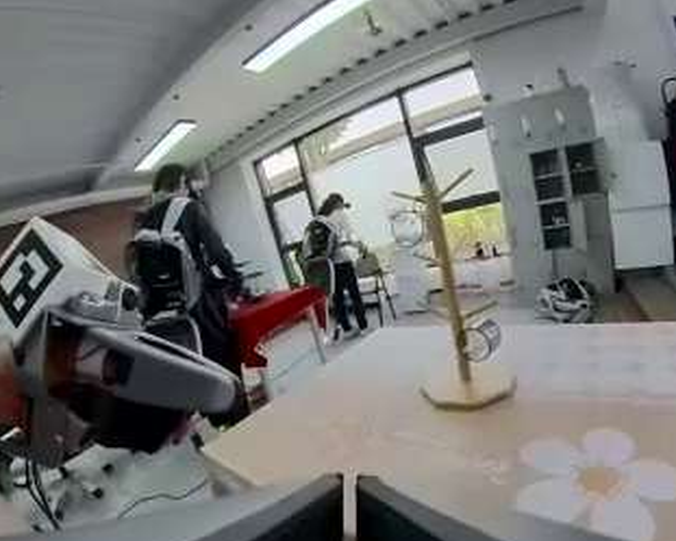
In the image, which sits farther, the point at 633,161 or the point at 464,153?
the point at 464,153

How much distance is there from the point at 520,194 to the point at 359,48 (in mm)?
2295

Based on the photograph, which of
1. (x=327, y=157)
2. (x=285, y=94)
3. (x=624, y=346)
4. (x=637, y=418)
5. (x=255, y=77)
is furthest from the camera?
(x=327, y=157)

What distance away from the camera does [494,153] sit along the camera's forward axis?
9.152 ft

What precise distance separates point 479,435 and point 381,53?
161.96 inches

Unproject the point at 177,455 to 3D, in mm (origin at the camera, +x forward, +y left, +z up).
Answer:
(1845, 1080, -1180)

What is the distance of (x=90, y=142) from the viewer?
3.249 meters

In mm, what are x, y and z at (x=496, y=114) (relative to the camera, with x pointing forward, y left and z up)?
(2707, -1399, 1449)

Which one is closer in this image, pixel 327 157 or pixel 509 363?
pixel 509 363

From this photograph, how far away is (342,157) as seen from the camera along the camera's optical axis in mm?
4441

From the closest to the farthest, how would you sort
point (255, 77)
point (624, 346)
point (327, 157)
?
1. point (624, 346)
2. point (255, 77)
3. point (327, 157)

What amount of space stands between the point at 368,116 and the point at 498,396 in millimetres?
4270

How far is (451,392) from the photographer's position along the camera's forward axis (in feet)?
1.604

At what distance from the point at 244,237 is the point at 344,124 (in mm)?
2389

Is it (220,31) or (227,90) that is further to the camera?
(227,90)

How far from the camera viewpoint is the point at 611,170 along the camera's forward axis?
213.6cm

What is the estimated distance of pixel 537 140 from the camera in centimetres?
253.8

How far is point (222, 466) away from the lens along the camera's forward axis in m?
0.467

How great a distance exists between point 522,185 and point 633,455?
9.632ft

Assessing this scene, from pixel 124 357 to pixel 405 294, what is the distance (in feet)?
11.636

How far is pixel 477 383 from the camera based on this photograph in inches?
19.26

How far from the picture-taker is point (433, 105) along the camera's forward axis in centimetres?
361.0

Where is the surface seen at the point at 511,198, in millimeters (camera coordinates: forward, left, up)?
(2769, -1558, 685)
